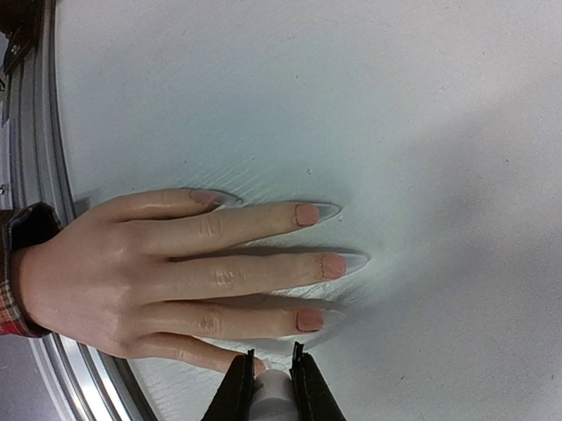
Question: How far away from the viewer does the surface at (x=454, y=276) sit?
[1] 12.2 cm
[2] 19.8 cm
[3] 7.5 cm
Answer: 1

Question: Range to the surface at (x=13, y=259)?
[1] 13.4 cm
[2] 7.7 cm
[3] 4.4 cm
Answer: 1

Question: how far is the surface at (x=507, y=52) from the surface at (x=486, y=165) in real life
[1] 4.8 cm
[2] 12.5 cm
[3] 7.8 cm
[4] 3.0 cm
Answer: 3

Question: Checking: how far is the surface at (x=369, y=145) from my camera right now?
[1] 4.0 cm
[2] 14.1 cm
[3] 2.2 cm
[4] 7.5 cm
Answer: 2

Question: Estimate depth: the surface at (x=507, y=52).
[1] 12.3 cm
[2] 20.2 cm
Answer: 1

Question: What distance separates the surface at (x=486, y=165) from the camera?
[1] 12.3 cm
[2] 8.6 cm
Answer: 1

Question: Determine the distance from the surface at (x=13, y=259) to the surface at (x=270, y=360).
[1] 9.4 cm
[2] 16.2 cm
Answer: 2

